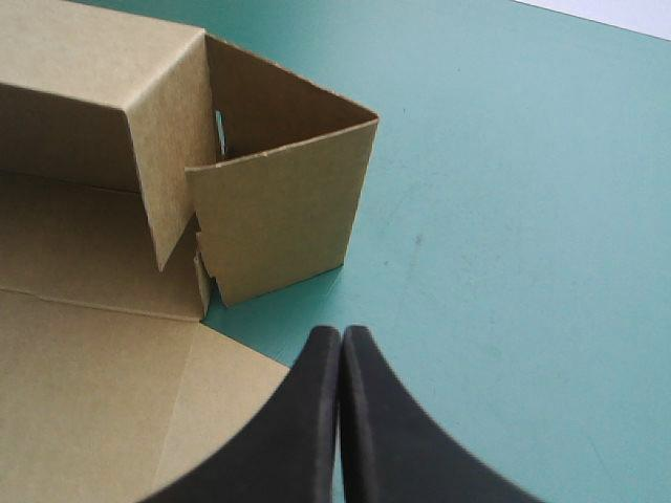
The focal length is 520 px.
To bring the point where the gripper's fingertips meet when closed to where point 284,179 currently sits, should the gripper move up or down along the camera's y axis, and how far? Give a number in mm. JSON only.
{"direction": "up", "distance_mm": 58}

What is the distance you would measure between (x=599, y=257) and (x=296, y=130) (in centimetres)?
29.4

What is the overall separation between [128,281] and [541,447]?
12.58 inches

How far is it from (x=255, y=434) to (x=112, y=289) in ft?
1.141

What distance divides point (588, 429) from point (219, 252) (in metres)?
0.286

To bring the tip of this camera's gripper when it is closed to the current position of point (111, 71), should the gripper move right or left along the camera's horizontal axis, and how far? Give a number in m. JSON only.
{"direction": "left", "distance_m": 0.095}

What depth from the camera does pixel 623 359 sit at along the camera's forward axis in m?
0.399

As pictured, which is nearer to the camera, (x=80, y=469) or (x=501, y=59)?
(x=80, y=469)

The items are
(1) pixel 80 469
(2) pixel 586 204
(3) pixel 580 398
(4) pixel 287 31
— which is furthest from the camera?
(4) pixel 287 31

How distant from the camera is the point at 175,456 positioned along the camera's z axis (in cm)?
33.6

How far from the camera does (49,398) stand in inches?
13.63

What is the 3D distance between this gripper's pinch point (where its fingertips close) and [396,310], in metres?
0.285

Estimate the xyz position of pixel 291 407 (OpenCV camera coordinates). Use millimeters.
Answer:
(-7, 29, 84)

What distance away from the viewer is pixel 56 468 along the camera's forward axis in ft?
1.071

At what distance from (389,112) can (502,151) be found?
11.4cm

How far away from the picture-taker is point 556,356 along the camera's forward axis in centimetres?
39.5

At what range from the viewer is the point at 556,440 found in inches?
14.35

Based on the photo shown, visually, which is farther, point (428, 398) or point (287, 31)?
point (287, 31)

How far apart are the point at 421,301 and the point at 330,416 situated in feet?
1.088

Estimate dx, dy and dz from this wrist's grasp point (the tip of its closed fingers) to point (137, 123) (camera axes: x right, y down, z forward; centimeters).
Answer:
(-8.2, -7.5, 9.3)

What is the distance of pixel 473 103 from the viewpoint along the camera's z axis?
0.521m

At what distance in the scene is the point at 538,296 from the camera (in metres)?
0.420

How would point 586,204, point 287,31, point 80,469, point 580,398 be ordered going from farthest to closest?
1. point 287,31
2. point 586,204
3. point 580,398
4. point 80,469

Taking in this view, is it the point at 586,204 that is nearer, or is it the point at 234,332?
the point at 234,332

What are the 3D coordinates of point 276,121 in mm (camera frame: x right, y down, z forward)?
(-35, -64, 312)

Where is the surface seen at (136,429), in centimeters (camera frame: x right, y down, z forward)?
(-12.9, 13.2, 34.2)

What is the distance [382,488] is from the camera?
61mm
